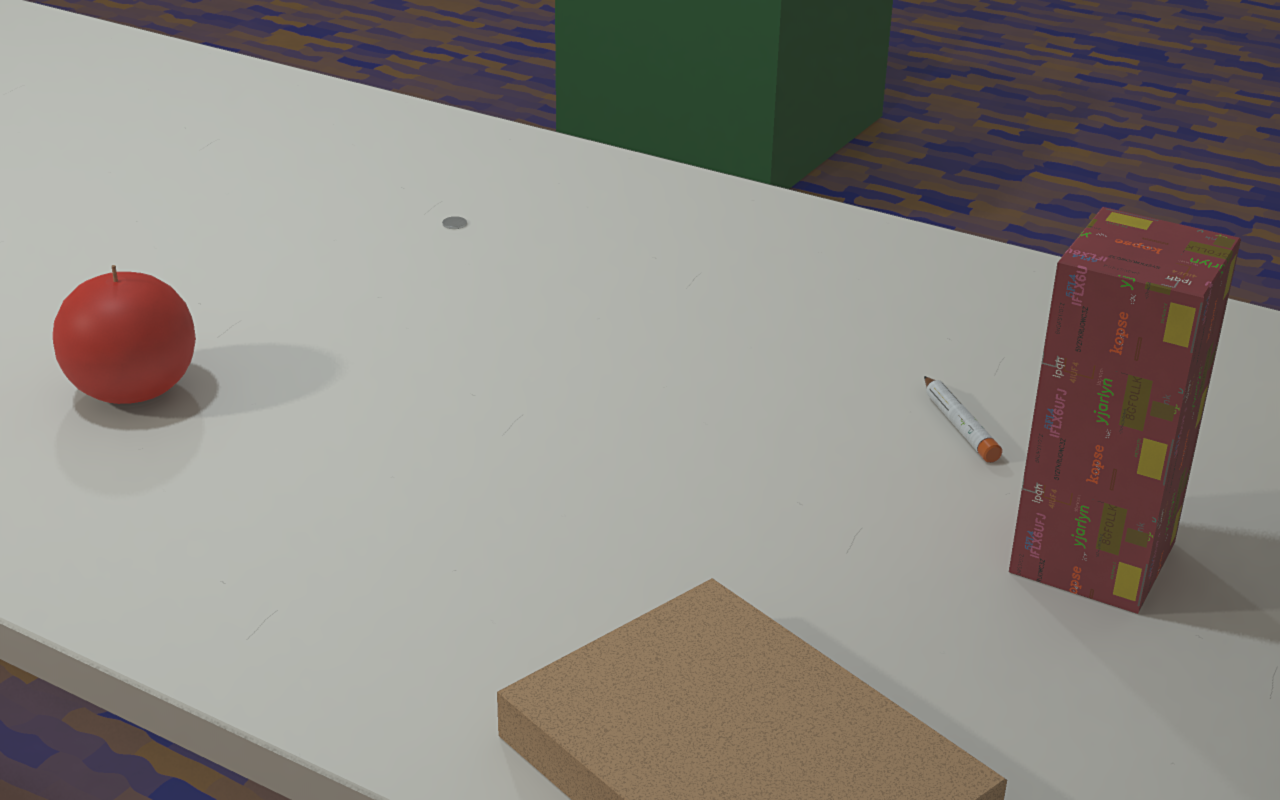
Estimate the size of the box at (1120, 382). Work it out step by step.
Physical size ≈ 19.9 cm
Opposite edges: (1074, 593), (1156, 219)
Size in pixels = √((1156 - 1074)² + (593 - 219)²) = 383 px
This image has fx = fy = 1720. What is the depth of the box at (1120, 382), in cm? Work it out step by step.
Depth = focal length × physical size / size in pixels = 1720 × 19.9 / 383 = 89.4 cm
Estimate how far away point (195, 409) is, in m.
1.05
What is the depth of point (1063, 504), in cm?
88.4
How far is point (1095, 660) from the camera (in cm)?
86.0
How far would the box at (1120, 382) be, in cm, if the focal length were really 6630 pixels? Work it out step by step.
Depth = focal length × physical size / size in pixels = 6630 × 19.9 / 383 = 344.5 cm
